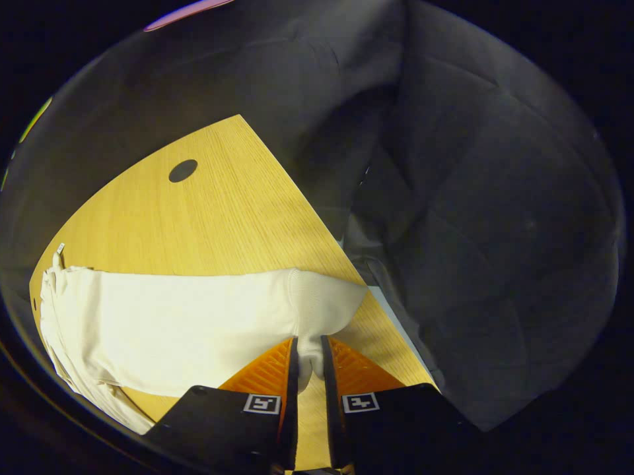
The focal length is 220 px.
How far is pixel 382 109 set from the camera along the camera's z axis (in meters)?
0.40

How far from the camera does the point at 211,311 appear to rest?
165mm

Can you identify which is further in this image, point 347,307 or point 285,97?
point 285,97

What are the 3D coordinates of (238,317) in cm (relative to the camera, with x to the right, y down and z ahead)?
(-6.8, 7.9, 16.2)

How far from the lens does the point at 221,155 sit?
0.27m

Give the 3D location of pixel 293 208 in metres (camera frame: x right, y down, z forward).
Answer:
(-0.024, -0.034, 0.219)

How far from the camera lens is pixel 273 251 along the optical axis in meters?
0.20

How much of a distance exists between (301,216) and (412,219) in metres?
0.35

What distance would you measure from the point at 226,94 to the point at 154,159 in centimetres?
20.2

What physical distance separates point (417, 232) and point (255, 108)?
0.48m

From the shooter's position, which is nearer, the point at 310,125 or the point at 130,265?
the point at 130,265

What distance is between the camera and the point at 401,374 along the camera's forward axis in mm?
141

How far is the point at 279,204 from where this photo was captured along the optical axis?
0.22 metres

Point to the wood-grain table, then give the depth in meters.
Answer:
[217, 218], 0.217 meters

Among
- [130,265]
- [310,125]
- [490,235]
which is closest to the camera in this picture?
[130,265]

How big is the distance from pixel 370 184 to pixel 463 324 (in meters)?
0.48

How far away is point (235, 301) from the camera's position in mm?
170

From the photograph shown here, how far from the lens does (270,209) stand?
0.22 meters
